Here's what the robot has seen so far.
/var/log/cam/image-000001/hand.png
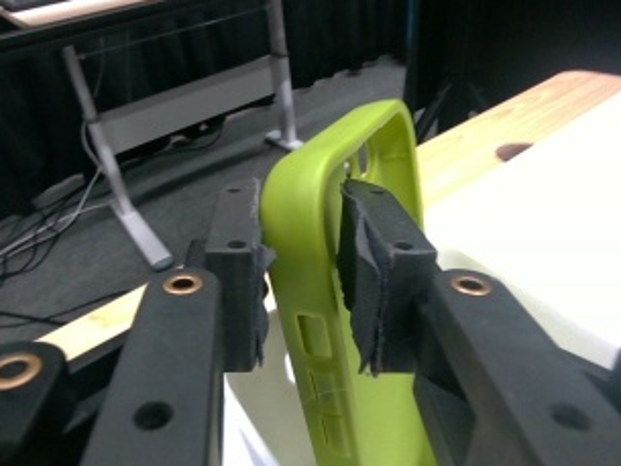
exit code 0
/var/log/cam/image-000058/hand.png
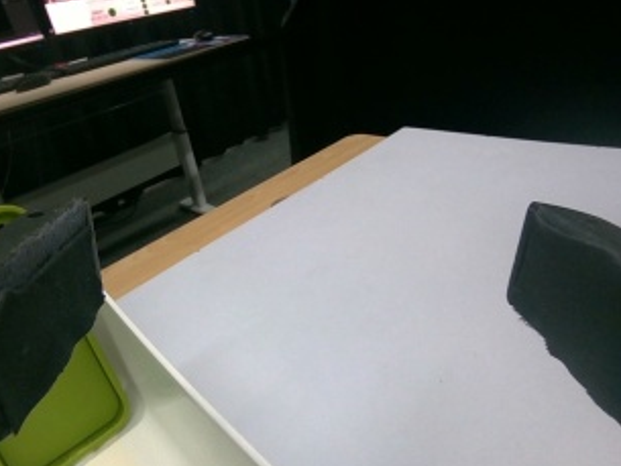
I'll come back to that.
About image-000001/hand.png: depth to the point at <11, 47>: 72 centimetres
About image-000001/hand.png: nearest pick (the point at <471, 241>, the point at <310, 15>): the point at <471, 241>
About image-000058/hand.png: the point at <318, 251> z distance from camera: 43 centimetres
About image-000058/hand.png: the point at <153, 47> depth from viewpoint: 153 centimetres
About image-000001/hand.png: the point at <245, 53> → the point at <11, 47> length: 133 centimetres
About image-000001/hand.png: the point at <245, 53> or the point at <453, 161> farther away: the point at <245, 53>
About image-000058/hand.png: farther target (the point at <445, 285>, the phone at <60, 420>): the point at <445, 285>
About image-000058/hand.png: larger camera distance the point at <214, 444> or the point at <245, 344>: the point at <245, 344>
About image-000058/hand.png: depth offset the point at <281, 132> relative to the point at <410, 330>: 252 centimetres
